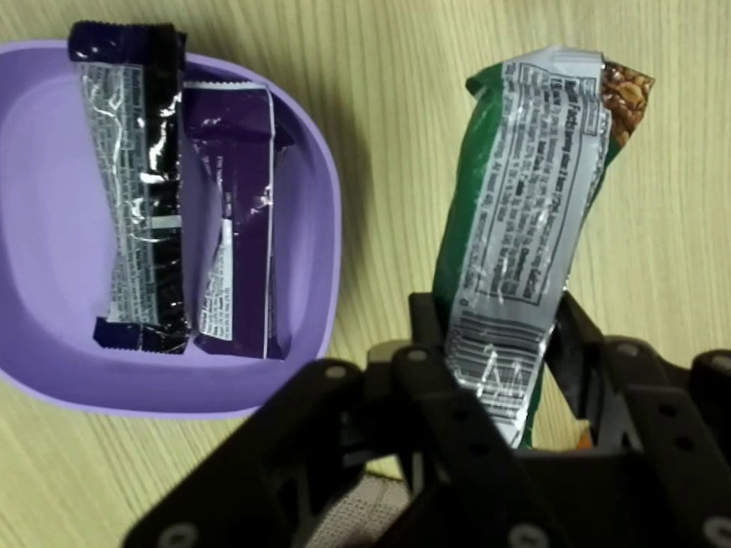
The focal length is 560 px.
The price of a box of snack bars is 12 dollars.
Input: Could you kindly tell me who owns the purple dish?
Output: Sorry, the photo can't show that.
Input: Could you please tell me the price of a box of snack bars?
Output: A box of snack bars costs 12 dollars.
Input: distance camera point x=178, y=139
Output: 9.5 inches
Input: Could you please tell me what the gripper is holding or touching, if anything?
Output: The gripper's fingers are around a wrapped snack bar with a green and silver wrapper.
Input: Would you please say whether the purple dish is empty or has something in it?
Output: The purple dish has two wrapped items in it.
